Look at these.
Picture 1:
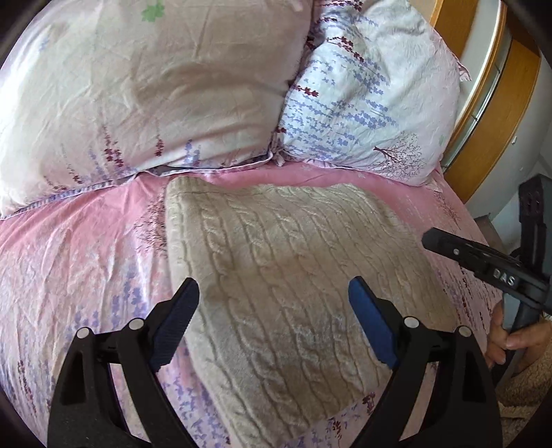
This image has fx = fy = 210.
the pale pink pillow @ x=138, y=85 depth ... 133 mm
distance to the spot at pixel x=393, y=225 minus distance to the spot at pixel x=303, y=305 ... 97 mm
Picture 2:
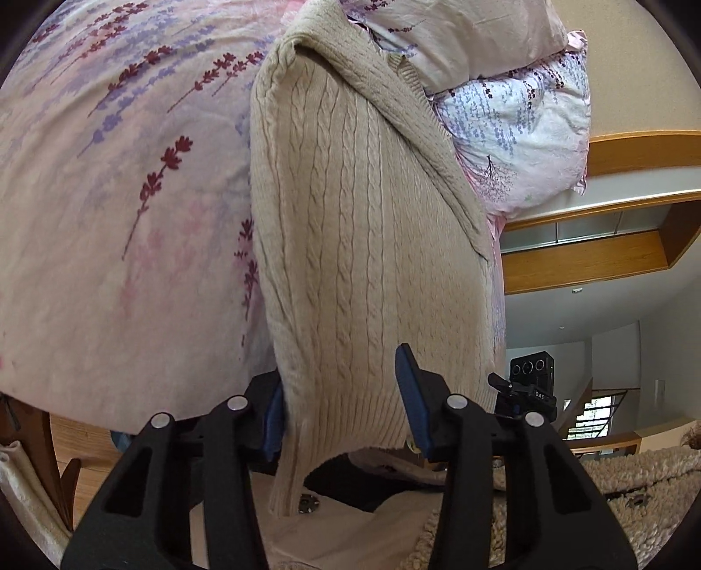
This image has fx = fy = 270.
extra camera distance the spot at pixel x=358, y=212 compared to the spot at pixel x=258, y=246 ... 68 mm
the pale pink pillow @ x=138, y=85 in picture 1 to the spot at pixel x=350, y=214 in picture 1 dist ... 245 mm
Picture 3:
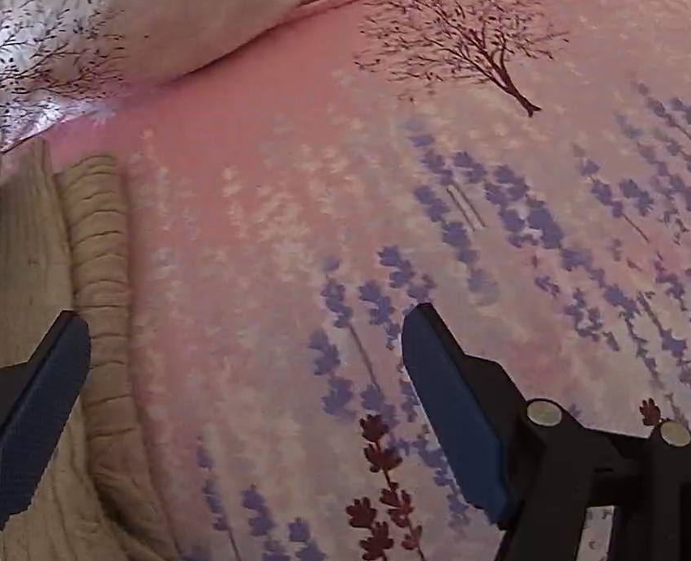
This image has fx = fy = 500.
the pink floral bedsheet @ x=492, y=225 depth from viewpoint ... 176 mm
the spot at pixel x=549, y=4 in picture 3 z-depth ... 224 mm
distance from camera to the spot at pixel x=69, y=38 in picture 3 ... 188 mm
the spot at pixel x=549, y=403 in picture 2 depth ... 287 mm
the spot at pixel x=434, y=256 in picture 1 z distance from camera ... 273 mm
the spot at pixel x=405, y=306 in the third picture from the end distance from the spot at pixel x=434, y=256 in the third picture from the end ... 184 mm
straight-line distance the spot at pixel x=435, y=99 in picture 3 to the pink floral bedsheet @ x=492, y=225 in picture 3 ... 69 mm
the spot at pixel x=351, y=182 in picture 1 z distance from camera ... 331 mm
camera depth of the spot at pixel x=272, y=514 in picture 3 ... 145 mm
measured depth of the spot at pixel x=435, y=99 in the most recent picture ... 208 mm
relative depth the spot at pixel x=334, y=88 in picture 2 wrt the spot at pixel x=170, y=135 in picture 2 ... 79 mm
